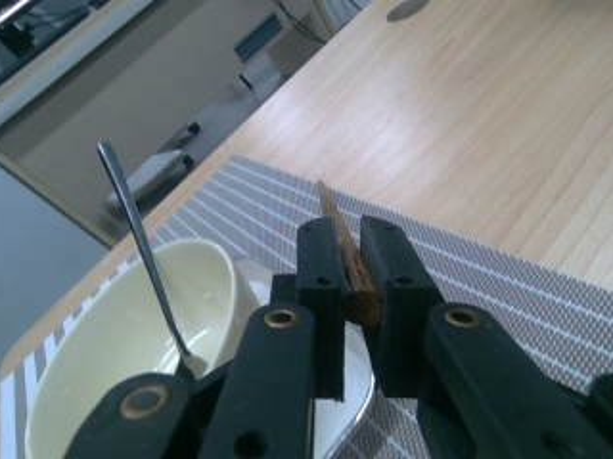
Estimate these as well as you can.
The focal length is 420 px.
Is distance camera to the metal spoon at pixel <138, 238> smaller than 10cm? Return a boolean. False
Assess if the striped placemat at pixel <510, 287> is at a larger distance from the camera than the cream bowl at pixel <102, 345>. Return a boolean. False
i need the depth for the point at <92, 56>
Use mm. 1238
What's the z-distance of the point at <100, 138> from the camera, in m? 1.328
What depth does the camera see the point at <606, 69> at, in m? 0.248
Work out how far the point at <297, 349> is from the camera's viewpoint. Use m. 0.064
